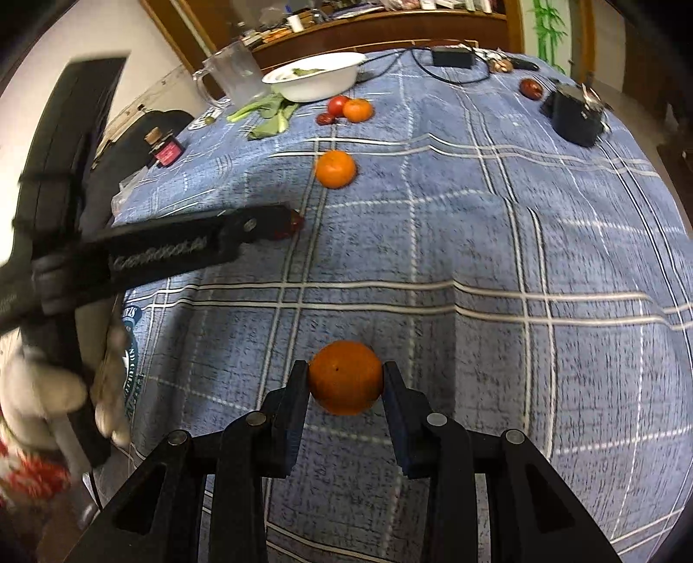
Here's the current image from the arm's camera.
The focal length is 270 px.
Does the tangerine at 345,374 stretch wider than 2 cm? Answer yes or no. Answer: Yes.
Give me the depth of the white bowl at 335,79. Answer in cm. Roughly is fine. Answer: 26 cm.
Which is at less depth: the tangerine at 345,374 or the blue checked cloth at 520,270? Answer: The tangerine.
